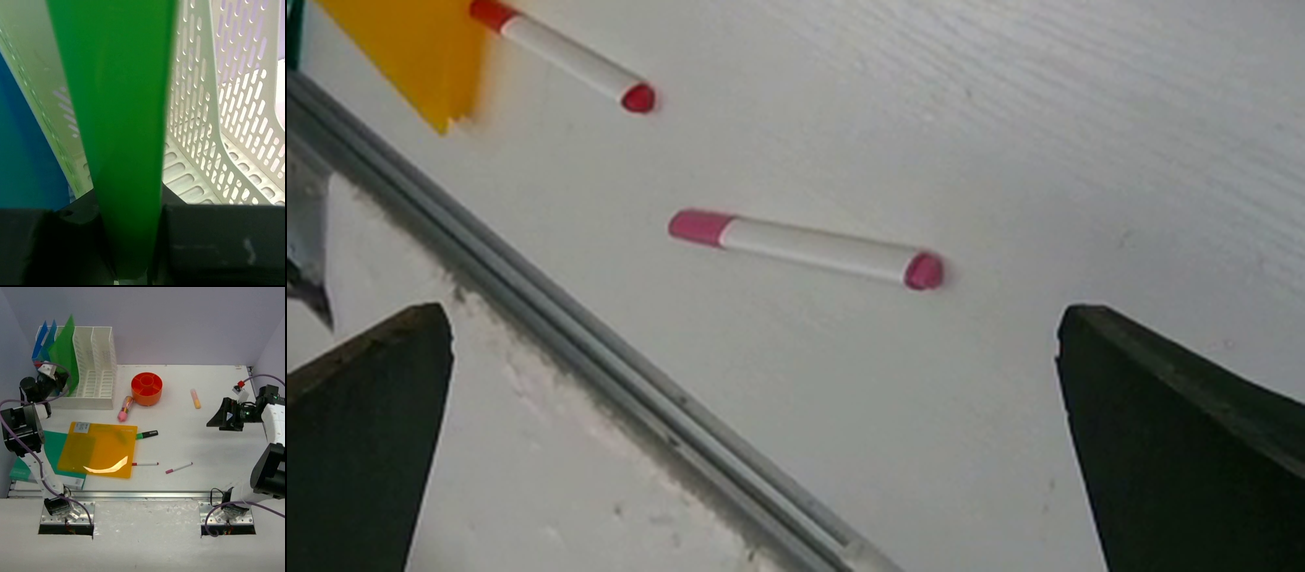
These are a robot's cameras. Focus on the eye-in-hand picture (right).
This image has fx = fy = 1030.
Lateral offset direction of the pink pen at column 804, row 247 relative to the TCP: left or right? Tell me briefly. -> Hmm, right.
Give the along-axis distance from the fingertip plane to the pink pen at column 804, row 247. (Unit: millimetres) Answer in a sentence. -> That'd be 145 mm.
